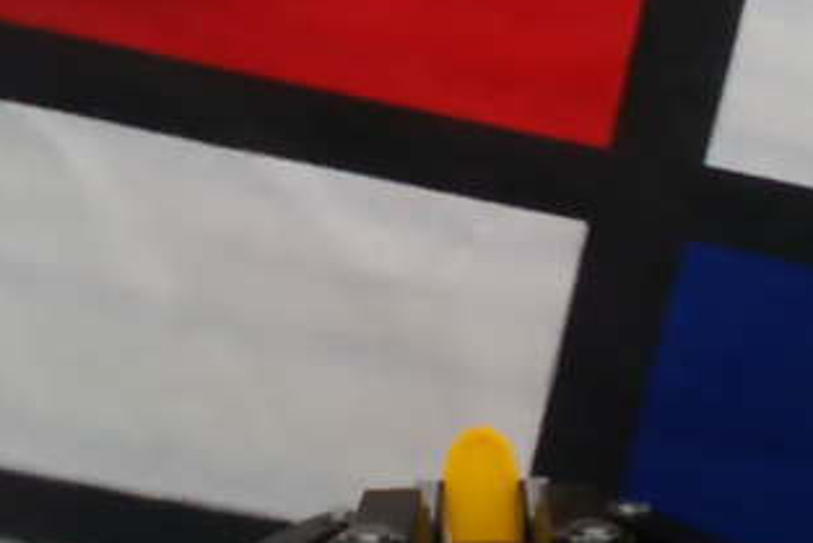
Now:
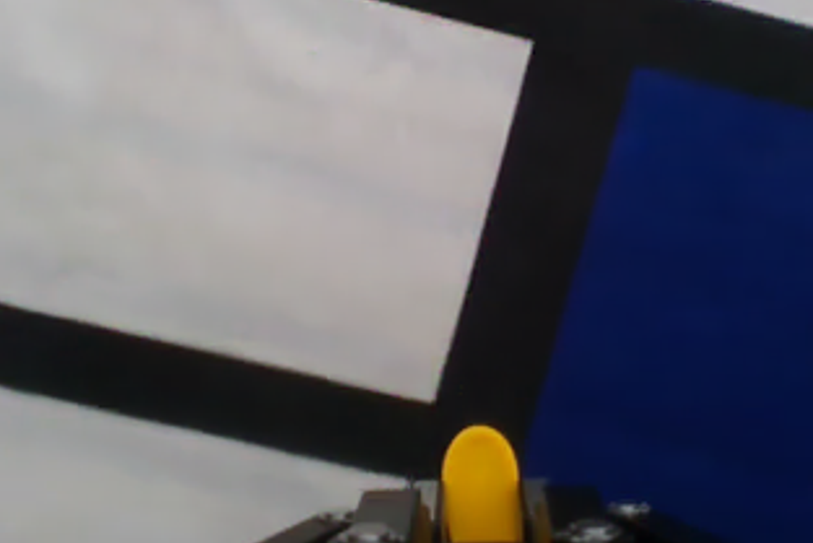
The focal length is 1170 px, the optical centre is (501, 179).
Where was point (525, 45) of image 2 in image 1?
[582, 226]
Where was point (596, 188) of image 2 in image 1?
[653, 357]
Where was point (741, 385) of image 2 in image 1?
[799, 536]
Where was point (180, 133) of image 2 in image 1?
[262, 325]
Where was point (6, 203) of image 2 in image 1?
[104, 397]
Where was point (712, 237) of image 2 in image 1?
[766, 398]
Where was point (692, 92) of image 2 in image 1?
[741, 263]
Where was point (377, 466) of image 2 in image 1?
out of view
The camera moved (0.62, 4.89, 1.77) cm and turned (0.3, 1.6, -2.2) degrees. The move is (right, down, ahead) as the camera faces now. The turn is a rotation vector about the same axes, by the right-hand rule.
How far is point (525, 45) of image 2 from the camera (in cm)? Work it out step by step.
Match in image 1: (582, 226)
Lens distortion: small
Corrected for the turn = (582, 226) rotated by (-0.3, -1.6, 2.2) degrees = (547, 235)
Shift in y = 235 - 45 = 190 px
Pixels from centre = 235 - 179 = 56 px
Depth = (focal length * move down - pixels from centre * move ahead) / shift = (1170 * 4.89 - 56 * 1.77) / 190 = (5721.3 - 99.12) / 190 = 5622.18 / 190 = 29.6 cm
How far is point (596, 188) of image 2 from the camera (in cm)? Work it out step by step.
Match in image 1: (653, 357)
Lens distortion: small
Corrected for the turn = (653, 357) rotated by (-0.3, -1.6, 2.2) degrees = (613, 368)
Shift in y = 368 - 188 = 180 px
Pixels from centre = 368 - 179 = 189 px
Depth = (focal length * move down - pixels from centre * move ahead) / shift = (1170 * 4.89 - 189 * 1.77) / 180 = (5721.3 - 334.53) / 180 = 5386.77 / 180 = 29.9 cm
